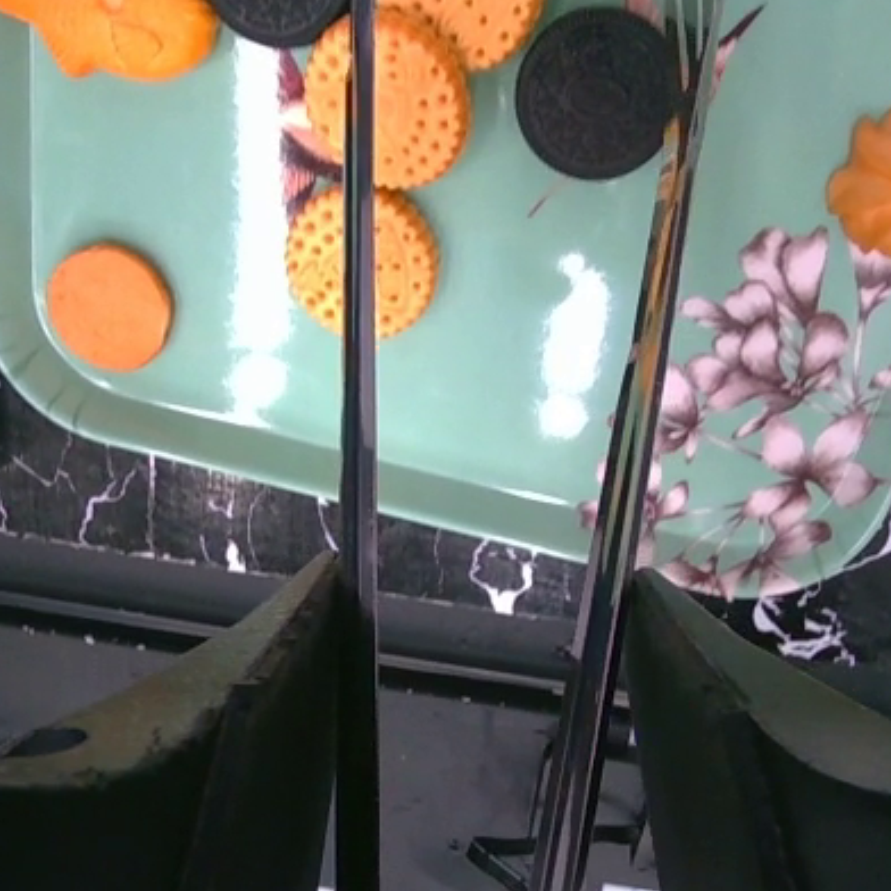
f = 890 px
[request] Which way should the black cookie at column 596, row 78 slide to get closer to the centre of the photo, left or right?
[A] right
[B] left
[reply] [B]
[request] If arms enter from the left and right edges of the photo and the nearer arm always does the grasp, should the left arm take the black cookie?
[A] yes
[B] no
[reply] [B]
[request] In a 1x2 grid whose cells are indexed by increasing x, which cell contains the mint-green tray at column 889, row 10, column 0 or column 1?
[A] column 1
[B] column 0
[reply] [A]
